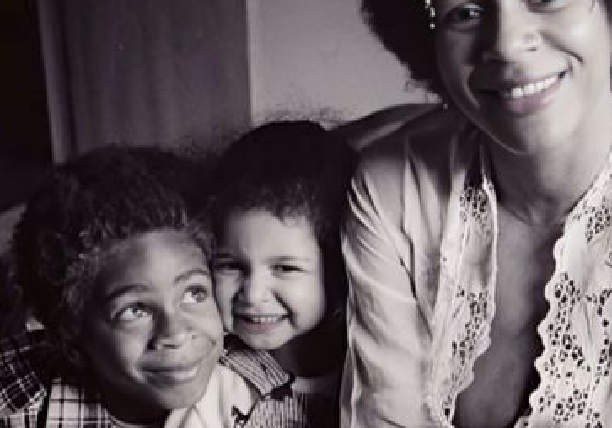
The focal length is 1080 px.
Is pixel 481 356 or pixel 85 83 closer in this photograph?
pixel 481 356

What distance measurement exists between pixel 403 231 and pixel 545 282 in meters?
0.11

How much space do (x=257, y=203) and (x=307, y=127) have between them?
0.31 ft

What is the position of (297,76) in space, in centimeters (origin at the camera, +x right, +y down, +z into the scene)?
(-1, -14, 108)

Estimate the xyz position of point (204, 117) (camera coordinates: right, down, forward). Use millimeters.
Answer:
(-102, -97, 1098)

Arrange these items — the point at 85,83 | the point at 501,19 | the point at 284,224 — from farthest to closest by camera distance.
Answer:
1. the point at 85,83
2. the point at 284,224
3. the point at 501,19

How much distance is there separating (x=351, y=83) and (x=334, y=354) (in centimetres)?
30

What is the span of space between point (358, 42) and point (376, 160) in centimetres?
20

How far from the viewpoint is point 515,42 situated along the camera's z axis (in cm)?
70

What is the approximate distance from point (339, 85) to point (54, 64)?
28 centimetres

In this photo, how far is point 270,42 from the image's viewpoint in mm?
1098

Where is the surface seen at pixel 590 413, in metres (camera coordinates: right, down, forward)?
(0.20, 0.14, 0.76)

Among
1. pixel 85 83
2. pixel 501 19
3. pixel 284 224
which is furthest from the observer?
pixel 85 83

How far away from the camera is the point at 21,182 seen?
1119 millimetres

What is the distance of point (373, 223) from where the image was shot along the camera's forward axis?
2.69 ft

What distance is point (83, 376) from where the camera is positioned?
2.87ft

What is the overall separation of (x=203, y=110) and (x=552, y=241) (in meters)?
0.43

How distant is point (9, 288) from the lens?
3.43 ft

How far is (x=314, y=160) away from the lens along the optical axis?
0.86m

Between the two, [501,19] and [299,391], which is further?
[299,391]

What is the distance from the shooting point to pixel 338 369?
2.99ft

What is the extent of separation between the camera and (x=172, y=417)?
0.84 m

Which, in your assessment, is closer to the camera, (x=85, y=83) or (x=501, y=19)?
(x=501, y=19)
